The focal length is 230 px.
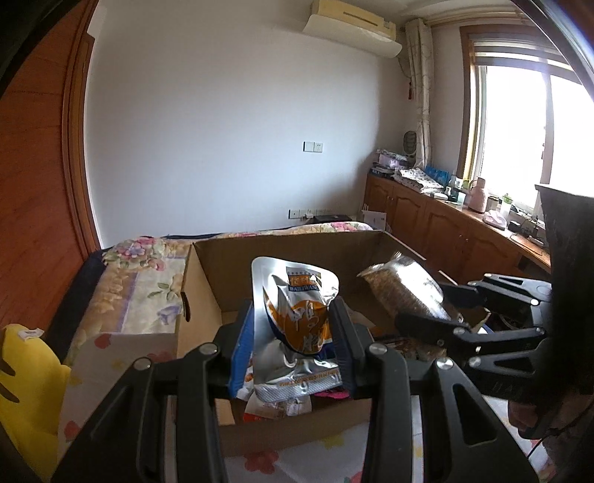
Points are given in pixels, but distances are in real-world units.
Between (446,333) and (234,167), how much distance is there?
1.80 metres

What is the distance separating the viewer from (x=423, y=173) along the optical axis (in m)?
1.63

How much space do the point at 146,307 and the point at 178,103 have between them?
1.48m

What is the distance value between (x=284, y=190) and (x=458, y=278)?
151.7cm

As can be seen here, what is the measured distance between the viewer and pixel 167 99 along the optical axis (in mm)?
1235

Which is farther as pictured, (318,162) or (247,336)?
(318,162)

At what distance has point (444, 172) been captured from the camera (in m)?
1.51

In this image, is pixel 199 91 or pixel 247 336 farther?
pixel 199 91

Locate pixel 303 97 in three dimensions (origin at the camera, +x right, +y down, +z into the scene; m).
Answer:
(0.066, -1.203, 1.555)

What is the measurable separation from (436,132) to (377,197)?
2.790ft

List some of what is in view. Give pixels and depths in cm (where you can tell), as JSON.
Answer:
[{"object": "open cardboard box", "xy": [282, 253]}, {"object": "silver-and-orange pouch", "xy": [297, 297], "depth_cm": 12.8}, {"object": "floral bedspread", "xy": [130, 290], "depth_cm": 64.4}]

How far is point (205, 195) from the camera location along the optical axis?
1.71 meters

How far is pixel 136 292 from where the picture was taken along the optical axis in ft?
2.13

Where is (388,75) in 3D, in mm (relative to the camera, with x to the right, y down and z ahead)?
(907, -1654, 1602)

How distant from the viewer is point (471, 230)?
1.09m

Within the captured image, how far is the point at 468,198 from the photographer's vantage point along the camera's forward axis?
4.216ft

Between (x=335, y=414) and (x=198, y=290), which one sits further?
(x=198, y=290)

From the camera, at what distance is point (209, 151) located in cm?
155.1
